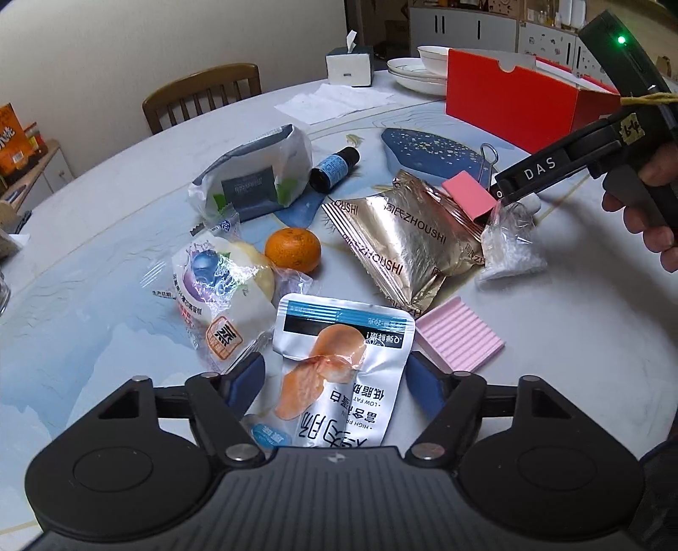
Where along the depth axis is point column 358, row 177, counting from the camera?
11.9 inches.

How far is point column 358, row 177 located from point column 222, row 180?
5.3 inches

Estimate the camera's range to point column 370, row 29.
It's roughly 92.7 inches from the lens.

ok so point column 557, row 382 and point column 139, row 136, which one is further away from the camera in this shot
Probably point column 139, row 136.

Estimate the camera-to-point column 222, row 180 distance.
9.3 inches from the camera.

